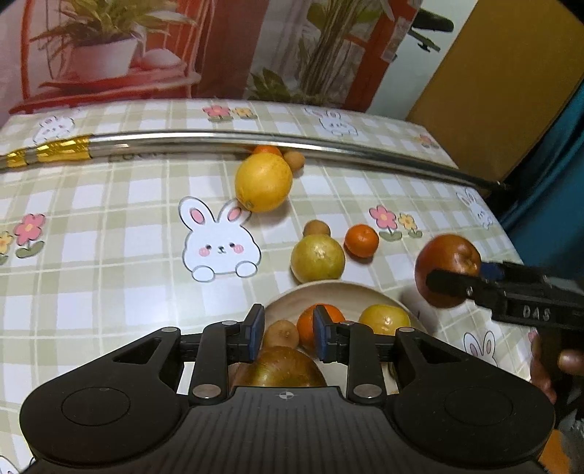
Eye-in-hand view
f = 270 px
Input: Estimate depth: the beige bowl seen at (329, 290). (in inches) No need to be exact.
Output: Looks like 9 in.
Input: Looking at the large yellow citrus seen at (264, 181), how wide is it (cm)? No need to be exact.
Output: Somewhere near 6 cm.
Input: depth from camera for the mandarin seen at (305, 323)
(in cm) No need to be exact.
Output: Maybe 19 cm.
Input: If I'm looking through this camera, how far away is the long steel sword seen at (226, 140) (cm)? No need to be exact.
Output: I'd say 30 cm.
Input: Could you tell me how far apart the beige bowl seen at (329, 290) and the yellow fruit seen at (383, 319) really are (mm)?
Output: I'd say 52 mm.
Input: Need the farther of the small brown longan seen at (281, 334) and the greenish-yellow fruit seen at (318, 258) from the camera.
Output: Looks like the greenish-yellow fruit.
